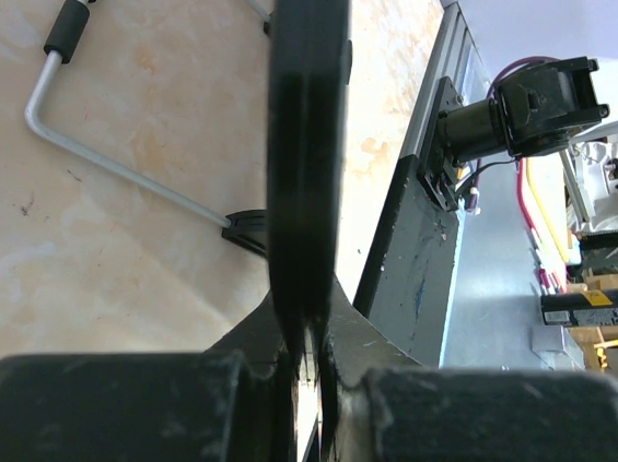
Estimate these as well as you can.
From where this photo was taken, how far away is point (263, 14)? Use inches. Around 11.2 inches
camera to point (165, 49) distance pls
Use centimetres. Around 21.9 centimetres
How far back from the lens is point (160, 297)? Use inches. Around 7.7 inches
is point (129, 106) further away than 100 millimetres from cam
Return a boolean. True
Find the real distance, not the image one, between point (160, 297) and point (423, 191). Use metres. Around 0.320 metres
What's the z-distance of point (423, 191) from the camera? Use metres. Around 0.444 metres
